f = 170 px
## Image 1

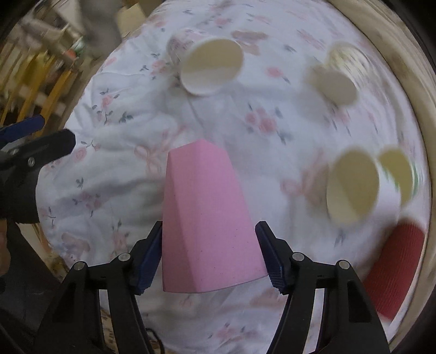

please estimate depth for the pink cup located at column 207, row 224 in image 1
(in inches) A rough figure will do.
3 inches.
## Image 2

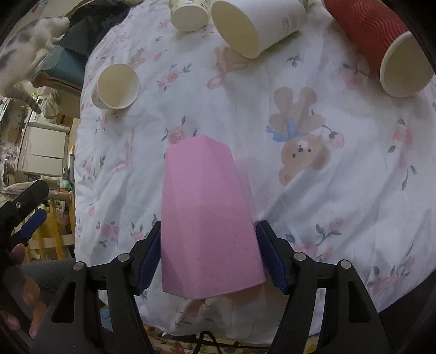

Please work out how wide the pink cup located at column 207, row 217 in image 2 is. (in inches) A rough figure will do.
2 inches.
